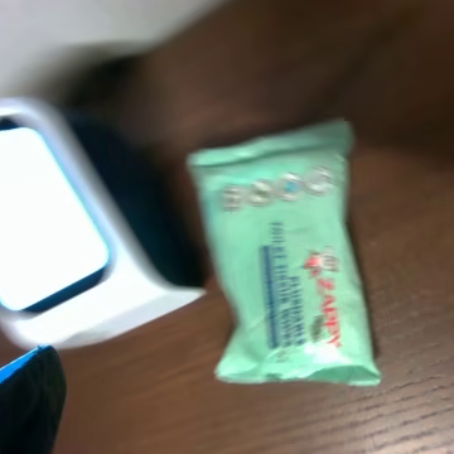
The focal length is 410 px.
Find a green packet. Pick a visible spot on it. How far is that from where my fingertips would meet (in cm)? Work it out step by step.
Where the fingertips would meet: pixel (259, 375), depth: about 9.5 cm
Green packet: pixel (289, 270), depth: about 22.0 cm
Ahead = object depth - fingertip depth = 22.0 - 9.5 = 12.5 cm
Right of the fingertips: about 1.6 cm
Down from the fingertips: about -1.1 cm
Distance = sqrt(ahead^2 + right^2 + down^2) = sqrt(12.5^2 + 1.6^2 + (-1.1)^2) = 12.6 cm
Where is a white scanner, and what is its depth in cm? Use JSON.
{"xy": [25, 227], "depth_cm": 19.2}
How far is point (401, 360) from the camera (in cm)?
20.6
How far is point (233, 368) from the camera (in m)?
0.23
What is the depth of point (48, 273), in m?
0.20
